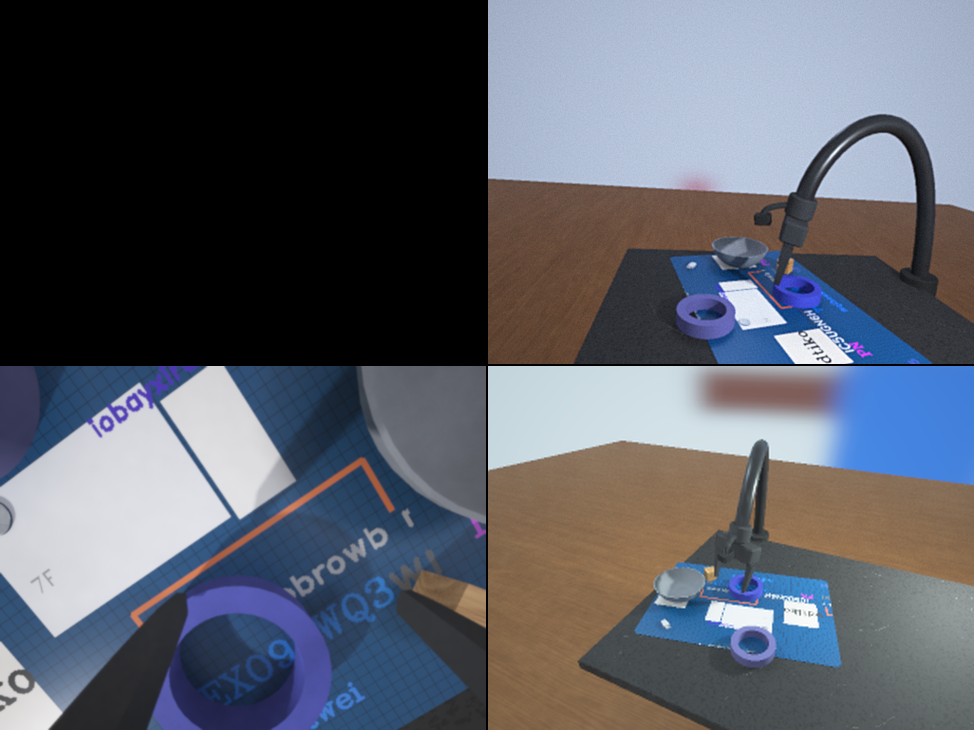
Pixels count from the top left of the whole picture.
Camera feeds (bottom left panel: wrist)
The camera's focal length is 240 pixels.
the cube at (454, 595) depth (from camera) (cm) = 12.7
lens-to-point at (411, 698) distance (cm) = 16.5
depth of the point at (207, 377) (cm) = 13.8
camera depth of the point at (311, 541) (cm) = 15.1
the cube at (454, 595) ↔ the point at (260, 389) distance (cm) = 15.4
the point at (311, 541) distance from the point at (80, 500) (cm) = 14.2
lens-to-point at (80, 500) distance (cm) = 14.6
